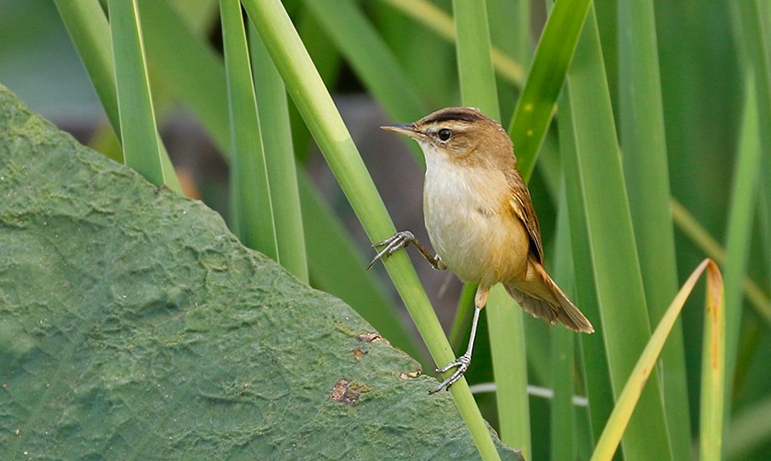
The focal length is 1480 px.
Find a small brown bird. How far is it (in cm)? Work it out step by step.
Position in the image: (480, 221)
Edge pixels: (439, 110), (533, 315)
Span in the image = √((533 − 439)² + (315 − 110)²) = 226 px
Real span ≈ 8.9 cm
Depth = focal length × real span ÷ span in the image = 1480 × 8.9 ÷ 226 = 58.3 cm
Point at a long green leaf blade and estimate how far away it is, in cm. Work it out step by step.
Position in the image: (279, 160)
Edge pixels: (253, 28), (299, 278)
Span in the image = √((299 − 253)² + (278 − 28)²) = 254 px
Real span ≈ 8.9 cm
Depth = focal length × real span ÷ span in the image = 1480 × 8.9 ÷ 254 = 51.9 cm
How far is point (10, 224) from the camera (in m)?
0.483
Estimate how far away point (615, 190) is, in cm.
52.4
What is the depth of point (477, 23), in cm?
51.8
